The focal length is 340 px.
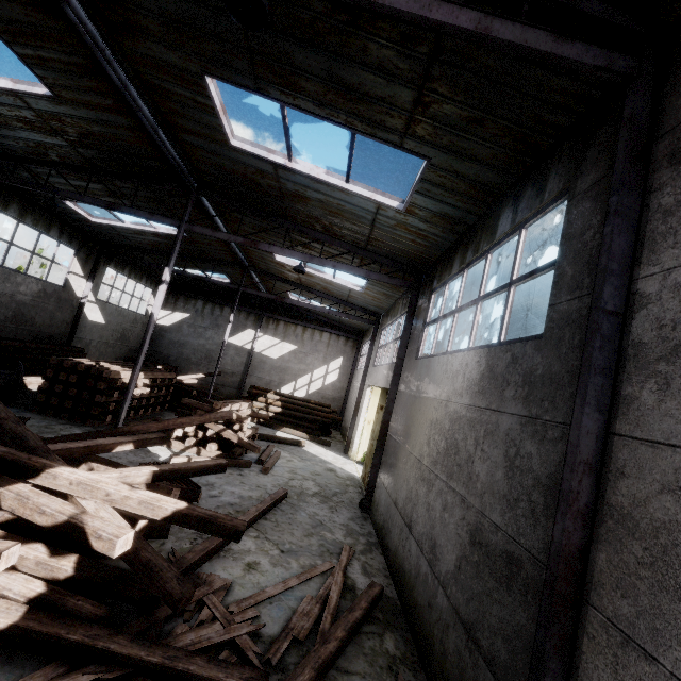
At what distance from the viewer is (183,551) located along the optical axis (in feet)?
20.5

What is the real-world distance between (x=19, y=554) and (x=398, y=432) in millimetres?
7649

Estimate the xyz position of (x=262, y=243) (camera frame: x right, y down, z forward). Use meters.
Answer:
(-2.55, -3.17, 11.09)

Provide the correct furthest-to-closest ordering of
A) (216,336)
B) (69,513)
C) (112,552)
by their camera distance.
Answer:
(216,336) > (69,513) > (112,552)

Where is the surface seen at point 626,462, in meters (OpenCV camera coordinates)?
(2.24, 0.95, 2.67)

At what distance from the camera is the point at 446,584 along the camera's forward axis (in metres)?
4.87

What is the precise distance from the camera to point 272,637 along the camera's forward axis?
15.8ft

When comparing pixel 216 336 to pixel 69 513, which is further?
pixel 216 336

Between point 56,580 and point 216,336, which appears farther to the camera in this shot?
point 216,336

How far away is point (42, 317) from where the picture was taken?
16.2 metres

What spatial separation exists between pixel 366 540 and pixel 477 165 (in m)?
8.74

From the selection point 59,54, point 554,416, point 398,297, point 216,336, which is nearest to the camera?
point 554,416

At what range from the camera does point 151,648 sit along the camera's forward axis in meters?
3.84

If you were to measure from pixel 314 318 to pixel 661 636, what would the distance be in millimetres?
25431

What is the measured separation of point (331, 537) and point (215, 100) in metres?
9.97

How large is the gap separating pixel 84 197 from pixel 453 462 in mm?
13145

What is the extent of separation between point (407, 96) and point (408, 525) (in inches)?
303

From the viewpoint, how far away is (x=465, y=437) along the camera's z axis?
17.8 ft

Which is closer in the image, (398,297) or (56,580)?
(56,580)

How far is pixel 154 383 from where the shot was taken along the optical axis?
15.9 meters

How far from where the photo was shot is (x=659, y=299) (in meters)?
2.74

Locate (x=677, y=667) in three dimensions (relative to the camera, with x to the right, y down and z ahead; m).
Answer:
(2.00, 1.95, 2.03)

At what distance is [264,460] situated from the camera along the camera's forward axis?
12.7 metres
